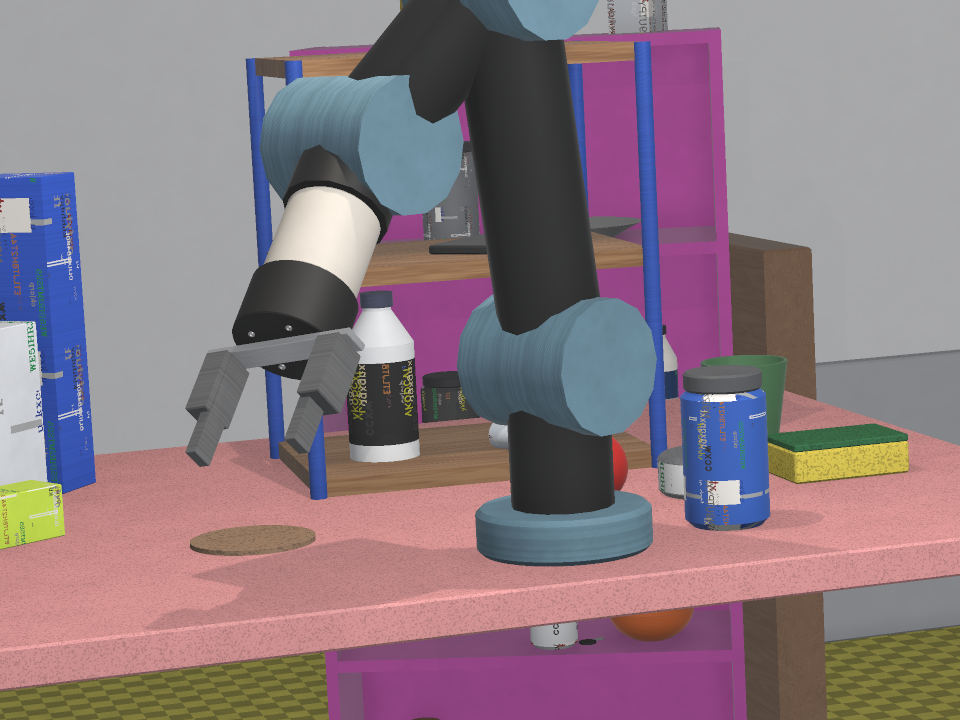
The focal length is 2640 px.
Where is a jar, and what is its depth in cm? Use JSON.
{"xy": [725, 448], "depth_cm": 208.5}
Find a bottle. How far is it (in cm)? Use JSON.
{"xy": [383, 386], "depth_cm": 239.4}
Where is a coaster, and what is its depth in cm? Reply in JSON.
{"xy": [252, 540], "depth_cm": 213.7}
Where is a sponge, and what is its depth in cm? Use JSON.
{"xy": [837, 453], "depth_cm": 228.6}
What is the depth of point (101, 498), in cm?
238.1
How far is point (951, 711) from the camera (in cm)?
473.8
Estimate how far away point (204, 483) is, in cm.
243.1
